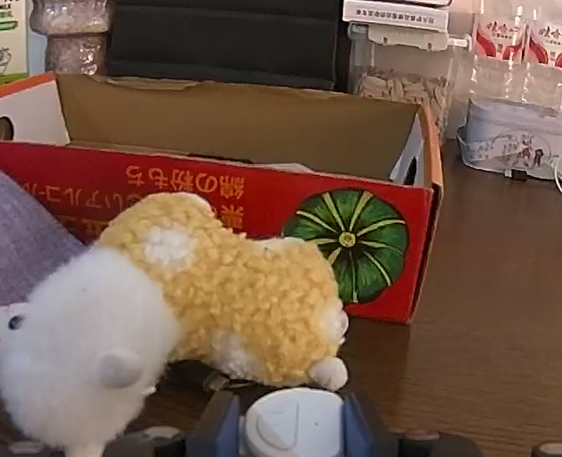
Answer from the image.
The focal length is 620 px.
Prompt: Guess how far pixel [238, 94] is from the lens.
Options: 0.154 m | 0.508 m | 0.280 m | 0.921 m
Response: 0.508 m

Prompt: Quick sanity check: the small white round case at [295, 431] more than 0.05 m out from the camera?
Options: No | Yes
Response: Yes

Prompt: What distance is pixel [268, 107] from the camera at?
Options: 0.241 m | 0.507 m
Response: 0.507 m

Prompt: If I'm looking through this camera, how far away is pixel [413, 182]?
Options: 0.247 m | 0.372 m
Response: 0.372 m

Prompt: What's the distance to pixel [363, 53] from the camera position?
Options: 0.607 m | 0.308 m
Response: 0.607 m

